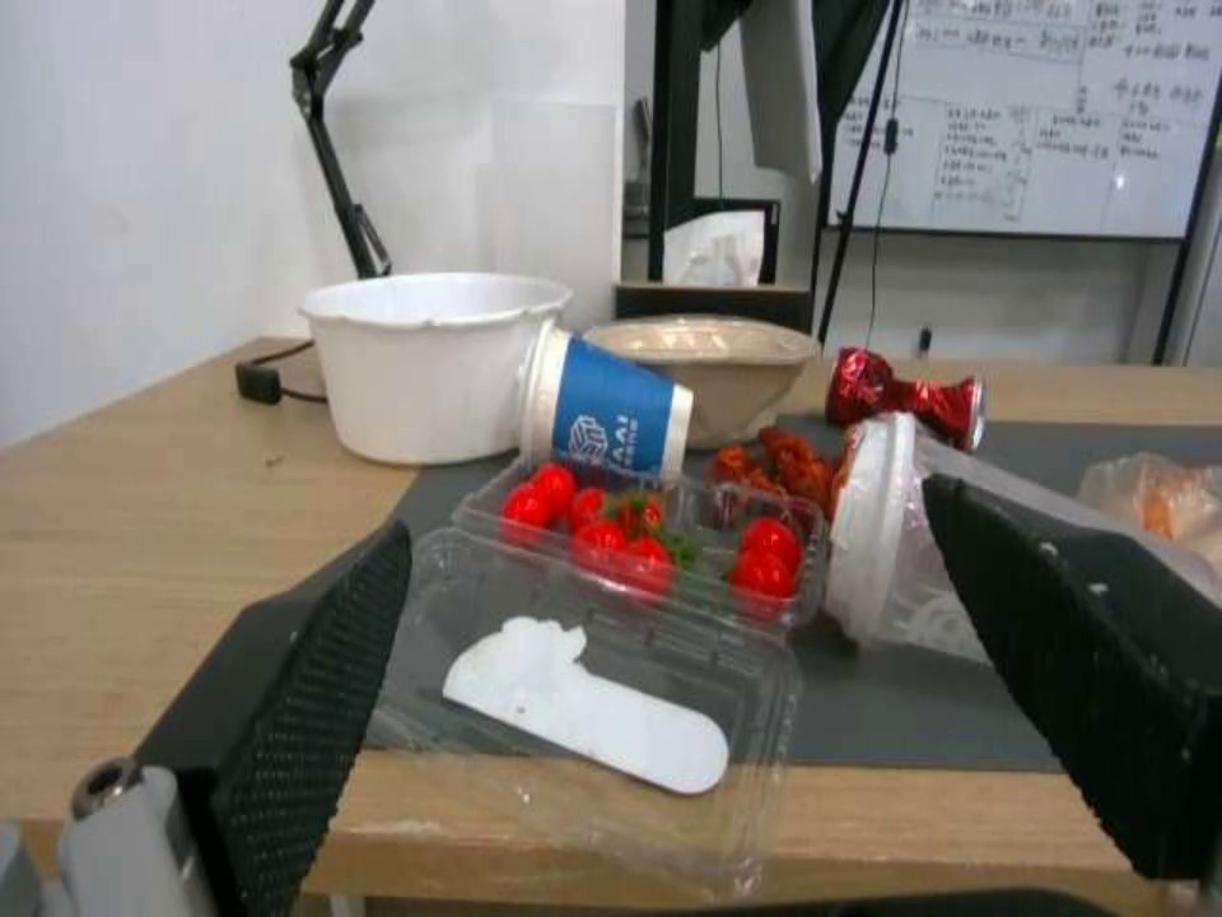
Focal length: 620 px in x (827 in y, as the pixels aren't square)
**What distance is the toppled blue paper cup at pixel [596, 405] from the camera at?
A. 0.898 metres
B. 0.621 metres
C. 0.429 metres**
C. 0.429 metres

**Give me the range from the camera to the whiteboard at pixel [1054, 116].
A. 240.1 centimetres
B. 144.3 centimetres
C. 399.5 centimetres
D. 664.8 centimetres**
A. 240.1 centimetres

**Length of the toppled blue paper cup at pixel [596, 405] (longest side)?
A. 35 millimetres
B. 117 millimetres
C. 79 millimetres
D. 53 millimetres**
B. 117 millimetres

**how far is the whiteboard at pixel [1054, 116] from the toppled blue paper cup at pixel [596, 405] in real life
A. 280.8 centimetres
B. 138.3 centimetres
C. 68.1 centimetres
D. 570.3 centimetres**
A. 280.8 centimetres

